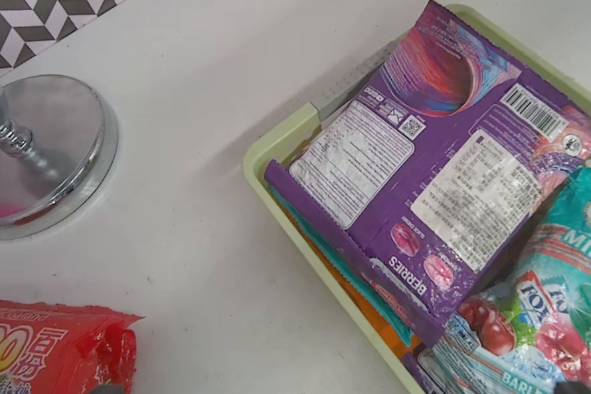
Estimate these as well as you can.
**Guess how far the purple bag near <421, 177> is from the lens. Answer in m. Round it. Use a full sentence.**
The purple bag near <421, 177> is at a depth of 0.28 meters.

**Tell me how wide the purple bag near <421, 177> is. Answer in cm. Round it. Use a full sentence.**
The span of the purple bag near <421, 177> from edge to edge is 16 centimeters.

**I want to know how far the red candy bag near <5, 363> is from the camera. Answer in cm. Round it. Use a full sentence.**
Relative to the camera, the red candy bag near <5, 363> sits at a depth of 28 centimeters.

